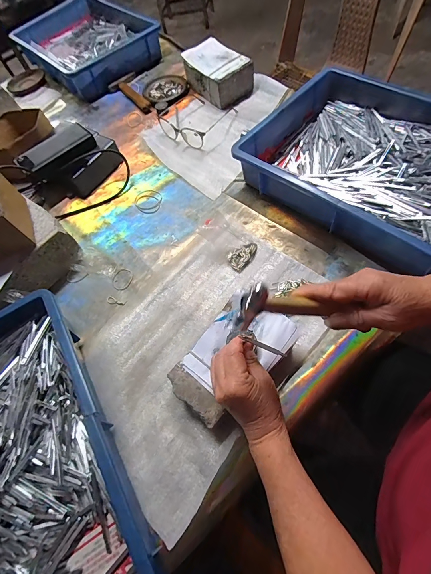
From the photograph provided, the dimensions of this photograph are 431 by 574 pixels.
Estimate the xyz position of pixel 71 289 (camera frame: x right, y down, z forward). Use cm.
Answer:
(-25.0, 0.5, 51.6)

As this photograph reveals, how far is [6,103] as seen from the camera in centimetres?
78.1

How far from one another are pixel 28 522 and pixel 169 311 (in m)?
0.304

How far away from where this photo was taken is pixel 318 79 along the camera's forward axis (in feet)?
1.826

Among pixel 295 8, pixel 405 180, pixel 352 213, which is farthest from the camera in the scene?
pixel 295 8

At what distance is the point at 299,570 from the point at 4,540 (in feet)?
1.064

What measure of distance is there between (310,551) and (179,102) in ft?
2.698

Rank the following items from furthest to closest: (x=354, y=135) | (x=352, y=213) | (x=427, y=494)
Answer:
(x=354, y=135) > (x=352, y=213) > (x=427, y=494)

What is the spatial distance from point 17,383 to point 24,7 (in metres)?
1.814

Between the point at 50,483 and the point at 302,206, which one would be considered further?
the point at 302,206

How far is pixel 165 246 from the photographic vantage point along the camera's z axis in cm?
53.4

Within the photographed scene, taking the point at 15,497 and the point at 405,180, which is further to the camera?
the point at 405,180

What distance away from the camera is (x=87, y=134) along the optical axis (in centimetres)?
60.1

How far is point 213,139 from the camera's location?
2.102 feet

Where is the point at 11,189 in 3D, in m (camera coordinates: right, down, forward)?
(-0.319, -0.153, 0.475)

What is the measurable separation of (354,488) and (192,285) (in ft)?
1.215

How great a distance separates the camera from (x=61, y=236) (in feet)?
1.613

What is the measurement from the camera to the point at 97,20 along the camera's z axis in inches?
36.14

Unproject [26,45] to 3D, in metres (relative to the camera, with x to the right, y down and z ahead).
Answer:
(-0.493, -0.628, 0.806)

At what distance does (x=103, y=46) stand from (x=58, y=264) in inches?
26.20

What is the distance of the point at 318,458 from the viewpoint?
0.423 metres

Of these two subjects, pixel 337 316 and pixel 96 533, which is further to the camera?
pixel 96 533

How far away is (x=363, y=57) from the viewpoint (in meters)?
0.920
